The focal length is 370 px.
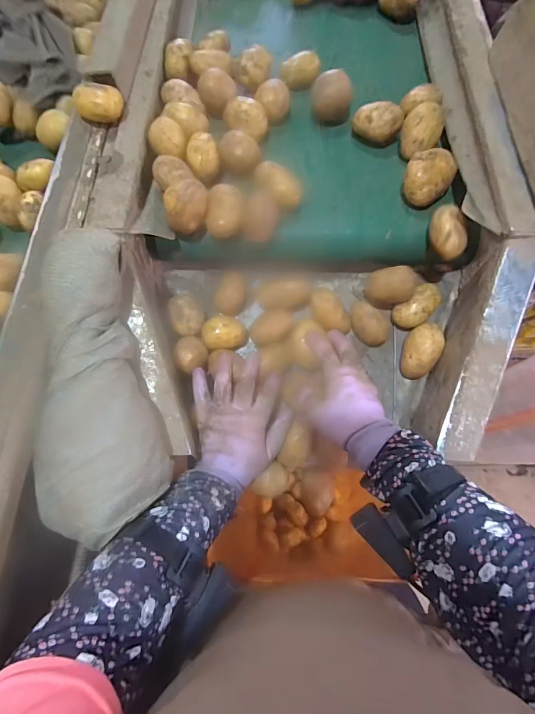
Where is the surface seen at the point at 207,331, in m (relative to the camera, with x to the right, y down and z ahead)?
(-0.077, -0.033, 0.482)

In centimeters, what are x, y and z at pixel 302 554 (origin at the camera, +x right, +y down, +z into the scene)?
(9.2, 51.8, 98.1)

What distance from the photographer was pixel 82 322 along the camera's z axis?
340mm

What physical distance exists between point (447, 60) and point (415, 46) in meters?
0.072

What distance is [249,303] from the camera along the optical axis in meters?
0.509

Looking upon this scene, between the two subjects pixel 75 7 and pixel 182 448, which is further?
pixel 75 7

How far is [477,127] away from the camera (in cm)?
47.7

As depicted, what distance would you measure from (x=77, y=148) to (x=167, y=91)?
0.152 meters

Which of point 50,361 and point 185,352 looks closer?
point 50,361

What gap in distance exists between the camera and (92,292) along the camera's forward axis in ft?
1.121

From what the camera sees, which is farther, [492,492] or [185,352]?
[492,492]

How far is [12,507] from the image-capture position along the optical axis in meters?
0.305

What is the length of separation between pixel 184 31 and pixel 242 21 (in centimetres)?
18.6

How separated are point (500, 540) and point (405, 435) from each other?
0.367ft

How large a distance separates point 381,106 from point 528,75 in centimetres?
16.2

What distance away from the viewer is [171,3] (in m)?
0.573

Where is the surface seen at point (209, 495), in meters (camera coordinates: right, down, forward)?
(-0.060, 0.142, 0.383)

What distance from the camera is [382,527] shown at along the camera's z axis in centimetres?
36.2

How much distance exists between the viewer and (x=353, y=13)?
620 millimetres

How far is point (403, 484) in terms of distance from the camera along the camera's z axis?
340 mm

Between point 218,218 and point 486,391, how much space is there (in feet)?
1.143

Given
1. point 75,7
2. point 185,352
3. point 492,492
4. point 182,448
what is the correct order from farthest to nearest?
point 492,492, point 75,7, point 185,352, point 182,448

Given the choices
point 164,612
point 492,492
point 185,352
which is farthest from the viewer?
point 492,492
